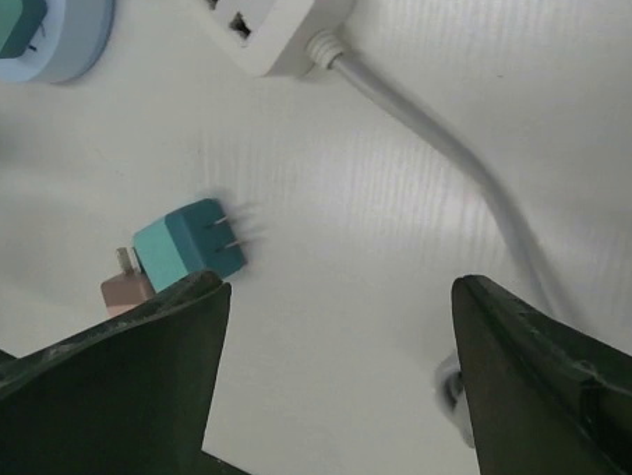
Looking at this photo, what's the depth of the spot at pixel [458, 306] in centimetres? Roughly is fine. About 14 cm.
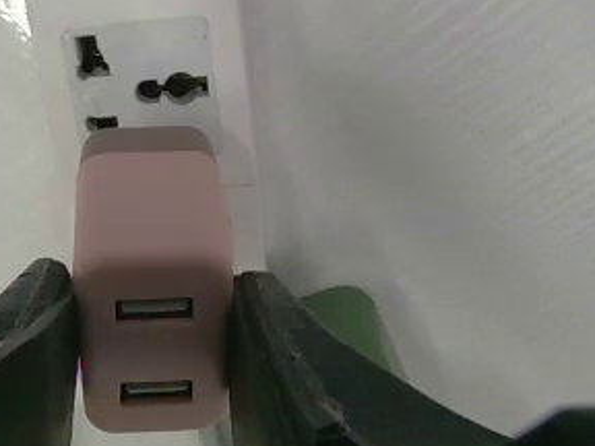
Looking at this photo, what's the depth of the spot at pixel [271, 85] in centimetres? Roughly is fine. About 22 cm.
